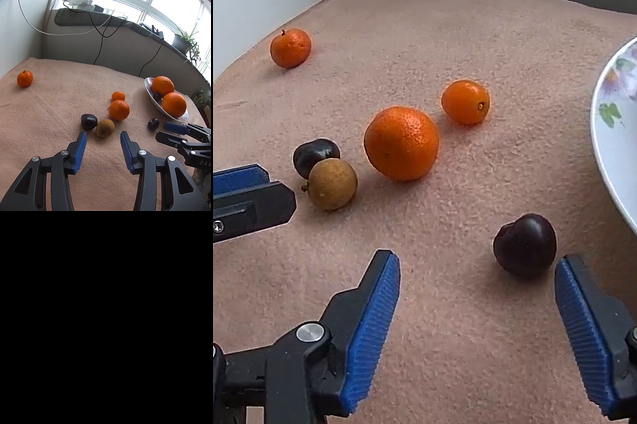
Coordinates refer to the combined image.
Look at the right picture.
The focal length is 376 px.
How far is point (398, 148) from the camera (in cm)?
17.3
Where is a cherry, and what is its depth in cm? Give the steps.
Pixel: (526, 245)
Edge pixels: (498, 264), (555, 233)
Span in the image = √((555 − 498)² + (264 − 233)²) = 65 px
Real span ≈ 2.5 cm
Distance = focal length × real span / span in the image = 376 × 2.5 / 65 = 14.5 cm
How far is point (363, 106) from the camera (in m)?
0.248
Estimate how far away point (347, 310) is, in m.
0.083
